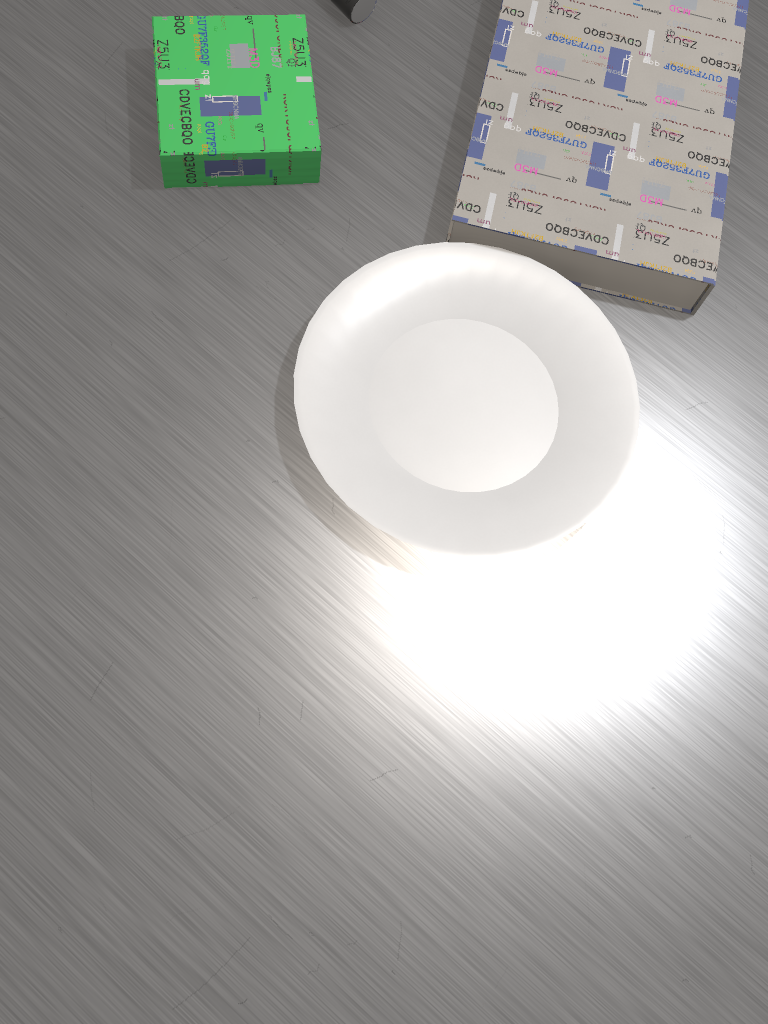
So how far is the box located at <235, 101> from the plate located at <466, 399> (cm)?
about 18.2 cm
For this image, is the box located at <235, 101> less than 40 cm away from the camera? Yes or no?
no
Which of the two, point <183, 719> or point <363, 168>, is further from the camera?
point <363, 168>
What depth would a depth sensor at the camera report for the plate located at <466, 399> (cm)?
about 48.5 cm
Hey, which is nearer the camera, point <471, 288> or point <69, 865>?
point <69, 865>
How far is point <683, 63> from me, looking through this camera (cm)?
about 53.8 cm
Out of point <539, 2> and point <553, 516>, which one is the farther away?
point <539, 2>
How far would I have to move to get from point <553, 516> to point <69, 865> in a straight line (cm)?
about 24.2 cm
